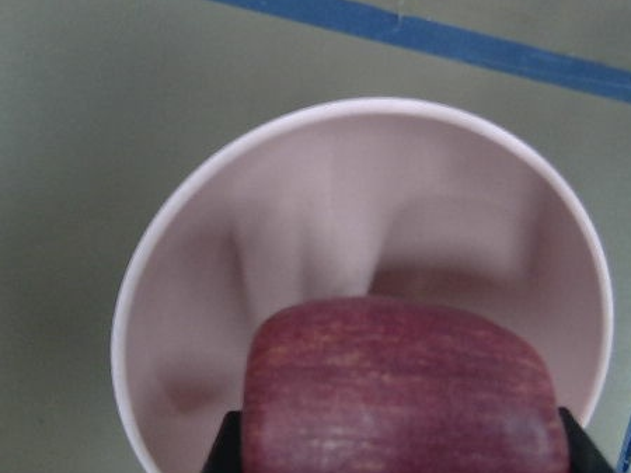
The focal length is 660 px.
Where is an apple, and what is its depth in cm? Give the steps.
Location: (407, 444)
Endpoints: (243, 461), (567, 461)
Apparent size = 567 - 243 = 324 px
Real size ≈ 6.5 cm
Distance from the camera = focal length · real size / apparent size = 660 · 6.5 / 324 = 13.2 cm
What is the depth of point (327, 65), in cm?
19.7
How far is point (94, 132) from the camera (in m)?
0.192
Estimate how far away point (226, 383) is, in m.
0.202
